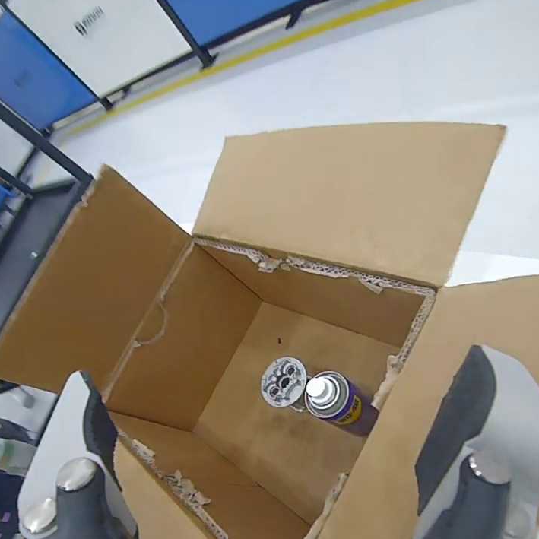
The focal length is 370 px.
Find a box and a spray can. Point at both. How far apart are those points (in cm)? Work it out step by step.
Box: at (322, 246), depth ≈ 31.3 cm
Spray can: at (333, 400), depth ≈ 31.2 cm
Offset in the image plane ≈ 13.0 cm
Depth offset = 31.3 − 31.2 = 0.1 cm
Straight-line distance = √(offset in the image plane² + depth offset²) = √(13.0² + 0.1²) = 13.0 cm
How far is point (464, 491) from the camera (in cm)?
7.0
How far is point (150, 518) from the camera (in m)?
0.291
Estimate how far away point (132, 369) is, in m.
0.421
